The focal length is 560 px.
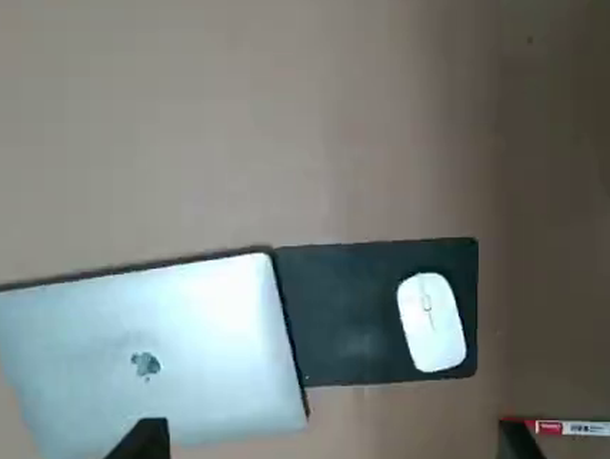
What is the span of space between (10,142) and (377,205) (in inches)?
14.00

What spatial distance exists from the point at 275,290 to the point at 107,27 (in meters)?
0.287

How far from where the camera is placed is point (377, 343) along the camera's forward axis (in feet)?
1.921

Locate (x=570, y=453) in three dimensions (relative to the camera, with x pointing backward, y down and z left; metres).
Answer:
(-0.606, 0.262, -0.309)

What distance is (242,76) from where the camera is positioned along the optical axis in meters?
0.525

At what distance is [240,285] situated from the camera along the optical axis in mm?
569

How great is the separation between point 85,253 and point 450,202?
0.372 m

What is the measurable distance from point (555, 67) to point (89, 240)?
0.484m

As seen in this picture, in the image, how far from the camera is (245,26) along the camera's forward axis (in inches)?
20.18

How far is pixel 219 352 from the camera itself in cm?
59.0

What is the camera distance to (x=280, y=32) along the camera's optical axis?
511 millimetres

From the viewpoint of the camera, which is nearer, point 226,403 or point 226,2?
point 226,2

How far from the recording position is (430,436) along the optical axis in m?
0.614

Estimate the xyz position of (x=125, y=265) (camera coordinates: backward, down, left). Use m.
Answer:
(-0.586, 0.037, 0.181)

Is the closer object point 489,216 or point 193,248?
point 489,216

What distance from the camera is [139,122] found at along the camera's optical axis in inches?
21.44

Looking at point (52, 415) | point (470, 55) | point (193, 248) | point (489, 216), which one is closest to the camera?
point (470, 55)

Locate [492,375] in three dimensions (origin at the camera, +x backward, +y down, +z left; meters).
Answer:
(-0.586, 0.160, -0.206)

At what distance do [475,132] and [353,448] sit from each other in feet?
1.232

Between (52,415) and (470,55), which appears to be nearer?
(470,55)

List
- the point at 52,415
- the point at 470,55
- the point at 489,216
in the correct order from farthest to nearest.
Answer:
1. the point at 52,415
2. the point at 489,216
3. the point at 470,55

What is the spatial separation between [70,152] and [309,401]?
1.157 feet

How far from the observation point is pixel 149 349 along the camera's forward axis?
0.596m
